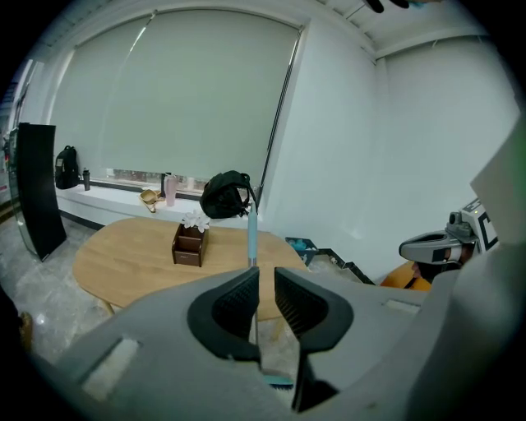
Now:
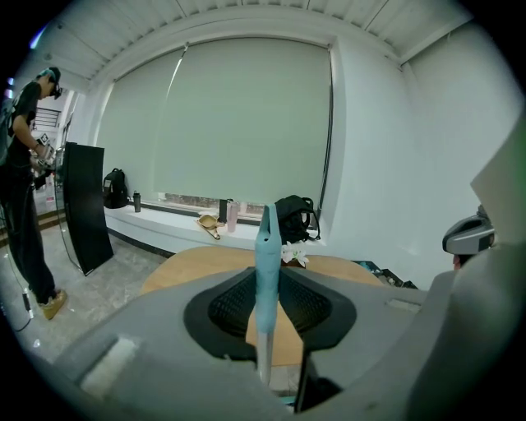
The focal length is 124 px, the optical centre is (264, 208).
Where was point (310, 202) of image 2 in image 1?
[246, 178]
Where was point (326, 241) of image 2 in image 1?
[263, 216]
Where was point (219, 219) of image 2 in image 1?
[161, 194]
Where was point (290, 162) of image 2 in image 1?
[232, 137]
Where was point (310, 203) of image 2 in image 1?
[246, 178]
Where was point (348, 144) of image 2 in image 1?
[291, 122]
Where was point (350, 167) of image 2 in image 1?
[290, 145]
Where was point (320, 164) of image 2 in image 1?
[265, 142]
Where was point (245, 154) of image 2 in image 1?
[187, 128]
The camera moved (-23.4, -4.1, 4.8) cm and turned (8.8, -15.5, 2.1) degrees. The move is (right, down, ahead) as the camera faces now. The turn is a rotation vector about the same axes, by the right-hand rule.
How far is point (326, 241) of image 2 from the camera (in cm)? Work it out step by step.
Match in image 1: (263, 216)
Lens distortion: too large to triangulate
Depth ≈ 94.0 cm
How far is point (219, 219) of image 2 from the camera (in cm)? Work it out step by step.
Match in image 1: (161, 194)
Lens distortion: too large to triangulate
Depth ≈ 113.0 cm
